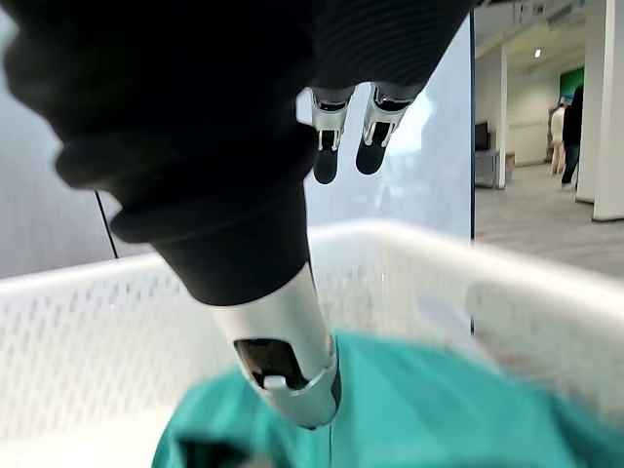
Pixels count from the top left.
Estimate how far from the lens pixel x=95, y=355 is.
(A) 67.6 cm
(B) 27.7 cm
(C) 43.3 cm

(B) 27.7 cm

what depth is pixel x=149, y=192 at
(A) 2.9 cm
(B) 9.2 cm
(C) 5.1 cm

(C) 5.1 cm

Is it pixel x=569, y=343 or pixel x=456, y=19 that's farther from the camera?
(A) pixel x=456, y=19
(B) pixel x=569, y=343

(B) pixel x=569, y=343

Need depth of pixel x=134, y=290 from the camera.
(A) 48.8 cm
(B) 28.3 cm
(C) 84.1 cm

(B) 28.3 cm

Nearer to camera: pixel x=164, y=391, or pixel x=230, y=303?
(A) pixel x=230, y=303
(B) pixel x=164, y=391

(A) pixel x=230, y=303

Distance between pixel x=149, y=192 and pixel x=134, y=290 please
(A) 16.9 cm
(B) 10.7 cm
(C) 42.2 cm
(D) 26.7 cm

(D) 26.7 cm

I want to know how far pixel x=456, y=19 is from pixel x=164, y=391.
(A) 68.2 cm
(B) 16.0 cm
(C) 33.0 cm
(D) 140.8 cm

(C) 33.0 cm

